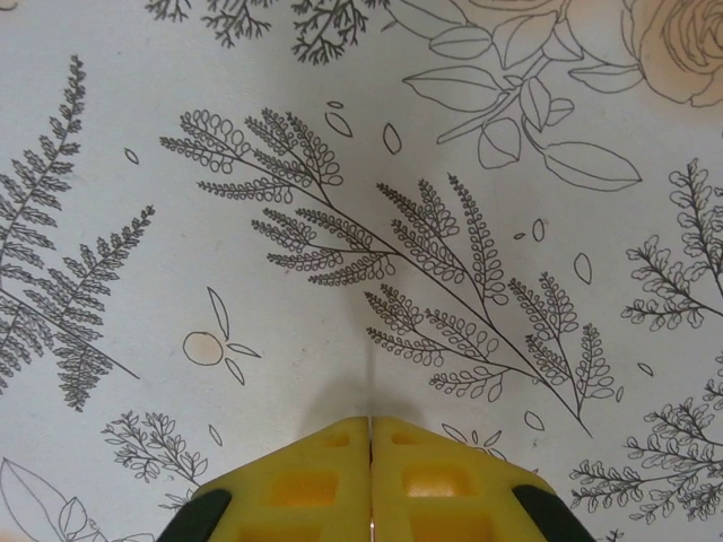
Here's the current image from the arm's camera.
Question: Give the 3D distance separating point column 46, row 521 and point column 678, row 233. [cm] Leave out the unit.
Answer: 15.7

Question: Estimate how far from the lens point column 237, row 145 is. [cm] Leave out the unit.
Answer: 8.3

Question: For this image, determine the depth of point column 287, row 52. [cm] Leave out the unit.
Answer: 7.9

Question: What's the z-distance of point column 501, row 197 from the camera (cm)? Leave out the unit.
Answer: 8.7

Question: what is the distance from camera to point column 46, row 521 minus the distance to point column 686, row 68
[cm] Leave out the unit.
Answer: 2.3

